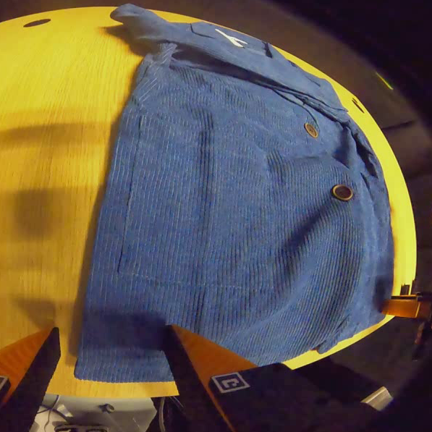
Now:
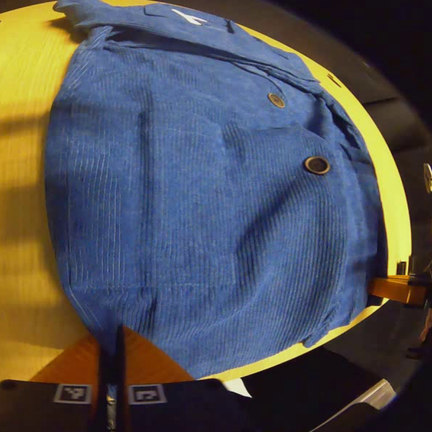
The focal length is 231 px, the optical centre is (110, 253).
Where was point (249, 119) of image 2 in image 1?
[288, 148]
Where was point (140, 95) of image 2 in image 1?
[200, 115]
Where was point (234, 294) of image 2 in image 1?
[272, 298]
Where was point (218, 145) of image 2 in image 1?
[264, 168]
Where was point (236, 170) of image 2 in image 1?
[277, 192]
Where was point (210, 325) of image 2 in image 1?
[247, 320]
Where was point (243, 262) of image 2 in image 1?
[280, 271]
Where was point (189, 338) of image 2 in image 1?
[230, 330]
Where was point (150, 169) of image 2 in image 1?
[210, 180]
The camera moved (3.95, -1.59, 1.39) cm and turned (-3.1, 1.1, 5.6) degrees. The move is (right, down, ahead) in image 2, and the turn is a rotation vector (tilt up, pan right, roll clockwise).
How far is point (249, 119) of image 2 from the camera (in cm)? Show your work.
Same point in image 1: (288, 148)
Lens distortion: too large to triangulate
Depth ≈ 14.1 cm
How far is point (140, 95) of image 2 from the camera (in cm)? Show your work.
Same point in image 1: (200, 115)
Lens distortion: too large to triangulate
Depth ≈ 13.4 cm
